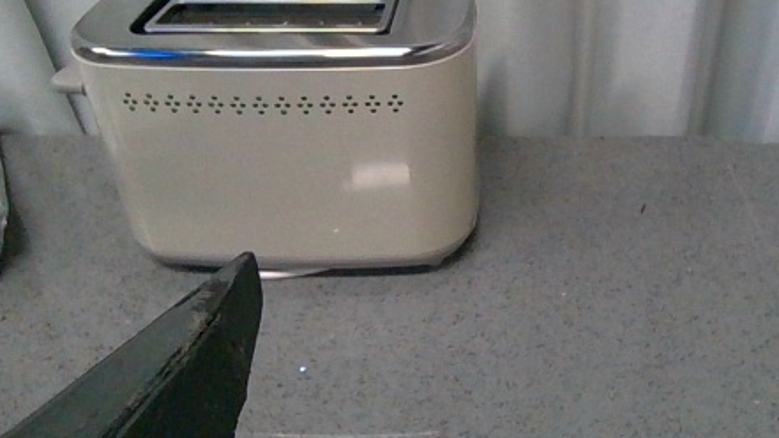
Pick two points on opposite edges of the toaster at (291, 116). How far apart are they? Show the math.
Actual size ≈ 23.4 cm
Endpoints: (96, 116), (474, 116)
Size in pixels = 474 - 96 = 378 px
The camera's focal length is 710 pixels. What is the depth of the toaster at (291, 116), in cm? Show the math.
Distance = focal length * actual size / size in pixels = 710 * 23.4 / 378 = 44.0 cm
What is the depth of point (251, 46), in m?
0.403
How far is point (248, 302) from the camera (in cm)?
9.4
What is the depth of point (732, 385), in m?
0.417
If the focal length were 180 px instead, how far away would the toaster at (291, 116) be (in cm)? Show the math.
Distance = focal length * actual size / size in pixels = 180 * 23.4 / 378 = 11.1 cm
